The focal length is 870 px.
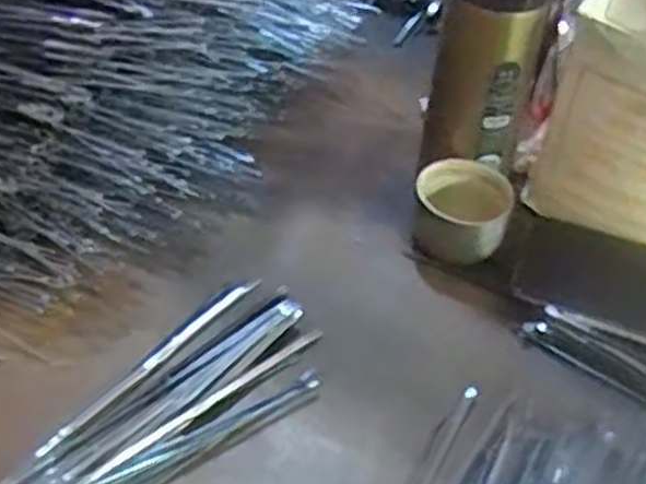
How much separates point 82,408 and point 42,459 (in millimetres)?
39

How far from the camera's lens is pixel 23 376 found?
0.505 m

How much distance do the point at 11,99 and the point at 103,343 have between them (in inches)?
6.25

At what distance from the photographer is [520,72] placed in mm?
542

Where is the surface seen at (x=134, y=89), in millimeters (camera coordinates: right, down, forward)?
(-121, -99, 559)

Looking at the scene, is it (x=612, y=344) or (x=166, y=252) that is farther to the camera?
(x=166, y=252)

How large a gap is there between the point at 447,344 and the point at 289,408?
0.351 feet

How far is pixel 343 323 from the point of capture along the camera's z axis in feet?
1.781

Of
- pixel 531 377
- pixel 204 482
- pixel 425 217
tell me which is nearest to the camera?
pixel 204 482

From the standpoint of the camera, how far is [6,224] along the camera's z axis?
1.732 feet

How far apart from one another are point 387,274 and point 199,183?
0.477ft

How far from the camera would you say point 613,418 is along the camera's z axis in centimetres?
47.3

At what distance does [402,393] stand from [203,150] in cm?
21.9

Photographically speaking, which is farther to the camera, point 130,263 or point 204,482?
point 130,263

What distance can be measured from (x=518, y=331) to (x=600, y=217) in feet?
0.323

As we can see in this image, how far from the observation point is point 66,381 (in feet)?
1.649

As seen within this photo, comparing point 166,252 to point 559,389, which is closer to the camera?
point 559,389

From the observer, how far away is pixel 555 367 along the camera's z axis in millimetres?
520

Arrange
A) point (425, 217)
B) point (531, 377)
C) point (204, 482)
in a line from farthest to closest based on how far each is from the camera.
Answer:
point (425, 217), point (531, 377), point (204, 482)

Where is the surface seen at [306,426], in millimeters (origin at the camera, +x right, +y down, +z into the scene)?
(-9, 104, 493)

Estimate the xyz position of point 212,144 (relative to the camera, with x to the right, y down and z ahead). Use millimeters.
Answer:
(-77, -68, 604)

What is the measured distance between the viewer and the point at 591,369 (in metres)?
0.513

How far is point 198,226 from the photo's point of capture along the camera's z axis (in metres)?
0.605
